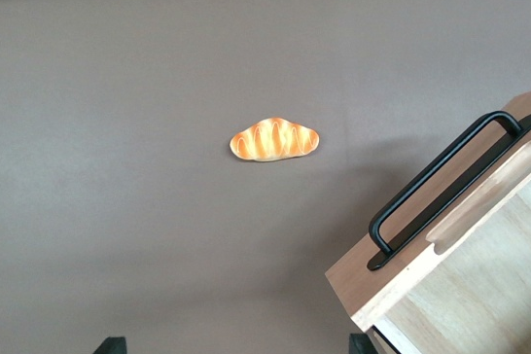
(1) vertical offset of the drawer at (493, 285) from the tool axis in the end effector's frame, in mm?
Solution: down: 73
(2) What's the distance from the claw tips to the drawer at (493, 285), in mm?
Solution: 349
